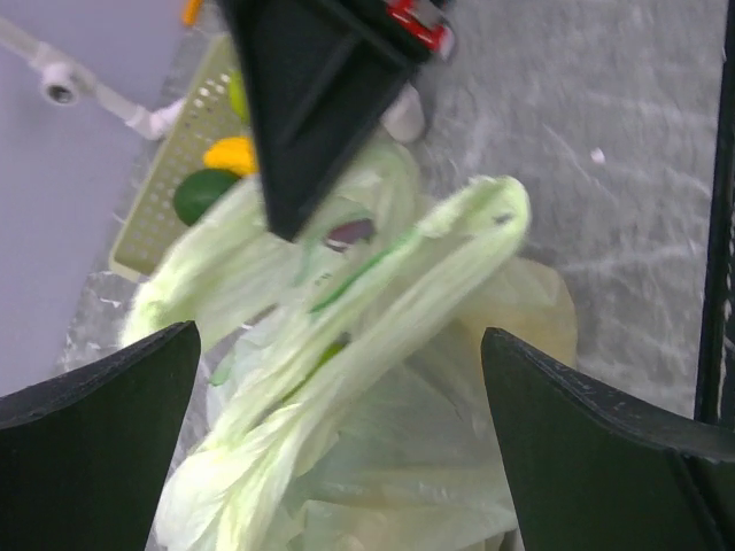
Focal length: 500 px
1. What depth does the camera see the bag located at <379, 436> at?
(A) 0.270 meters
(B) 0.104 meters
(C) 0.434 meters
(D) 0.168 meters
(A)
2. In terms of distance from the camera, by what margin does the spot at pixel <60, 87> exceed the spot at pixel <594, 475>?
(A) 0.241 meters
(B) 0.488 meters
(B)
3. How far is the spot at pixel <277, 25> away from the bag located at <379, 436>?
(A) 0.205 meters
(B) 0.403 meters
(A)
